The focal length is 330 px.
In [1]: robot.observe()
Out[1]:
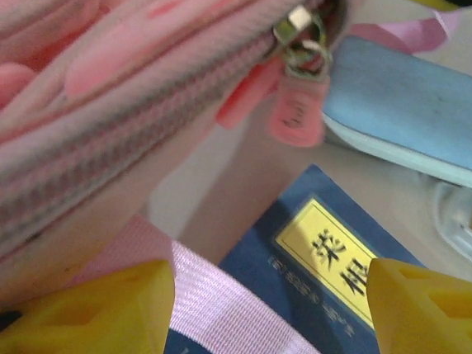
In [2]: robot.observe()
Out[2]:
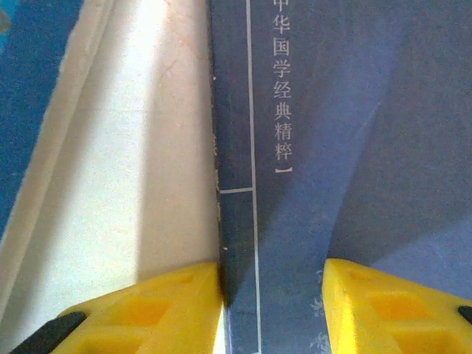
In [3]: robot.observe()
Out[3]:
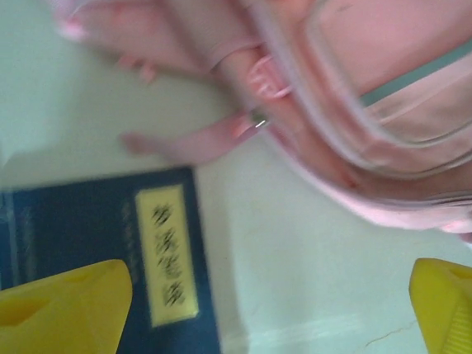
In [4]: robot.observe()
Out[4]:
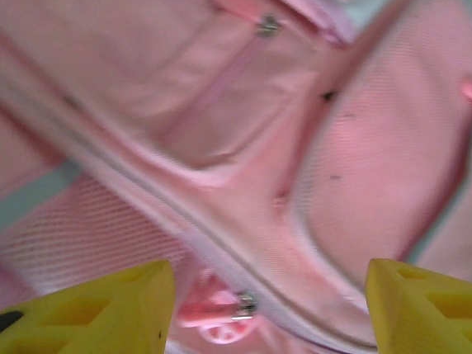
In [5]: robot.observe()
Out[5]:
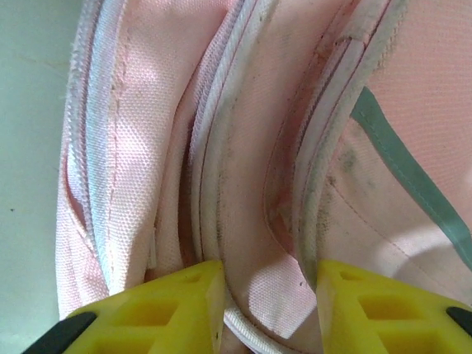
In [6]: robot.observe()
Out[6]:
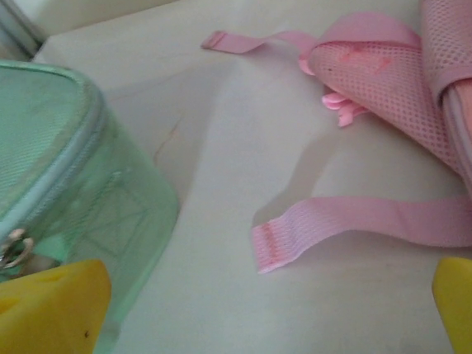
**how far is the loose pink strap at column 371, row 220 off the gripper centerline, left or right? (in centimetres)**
Right by 5.1 centimeters.

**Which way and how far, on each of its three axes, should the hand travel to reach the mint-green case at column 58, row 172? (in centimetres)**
Left by 8.2 centimeters, up by 1.2 centimeters and forward by 4.0 centimeters.

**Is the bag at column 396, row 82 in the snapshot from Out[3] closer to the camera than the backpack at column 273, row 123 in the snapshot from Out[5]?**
No.

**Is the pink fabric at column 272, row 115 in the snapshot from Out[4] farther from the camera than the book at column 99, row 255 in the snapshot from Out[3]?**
No.

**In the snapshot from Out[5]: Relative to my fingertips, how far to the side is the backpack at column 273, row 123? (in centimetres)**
Right by 0.1 centimeters.

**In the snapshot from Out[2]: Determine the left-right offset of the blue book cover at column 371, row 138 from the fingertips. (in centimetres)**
Right by 2.8 centimeters.

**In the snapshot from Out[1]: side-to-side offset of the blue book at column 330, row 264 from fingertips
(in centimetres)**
Right by 3.3 centimeters.

